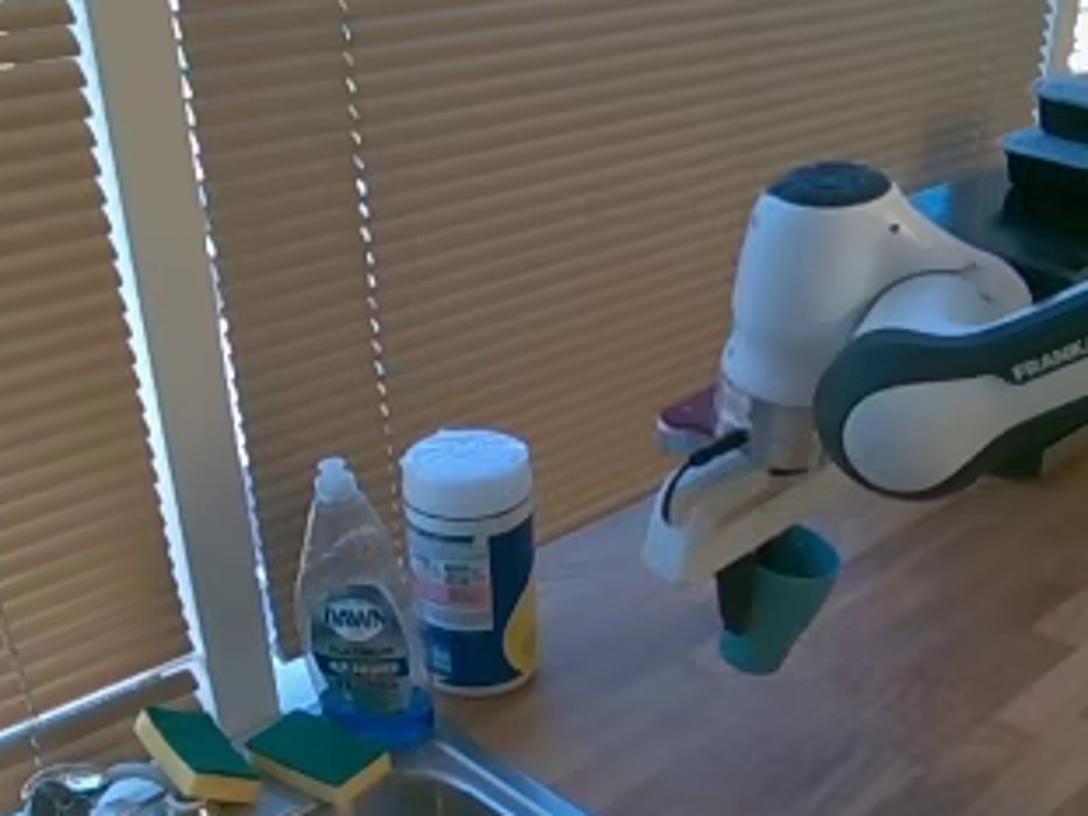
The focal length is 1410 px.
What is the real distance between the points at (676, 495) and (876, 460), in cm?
15.7
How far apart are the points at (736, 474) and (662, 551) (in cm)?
6.8
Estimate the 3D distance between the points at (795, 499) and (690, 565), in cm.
10.3
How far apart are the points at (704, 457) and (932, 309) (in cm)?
17.0
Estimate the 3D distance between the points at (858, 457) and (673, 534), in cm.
16.5
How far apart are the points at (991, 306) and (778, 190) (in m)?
0.14
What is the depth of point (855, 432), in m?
0.76
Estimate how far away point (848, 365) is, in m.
0.76
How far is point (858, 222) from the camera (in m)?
0.79
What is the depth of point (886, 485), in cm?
76.9
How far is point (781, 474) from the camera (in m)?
0.92
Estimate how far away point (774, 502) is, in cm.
94.4
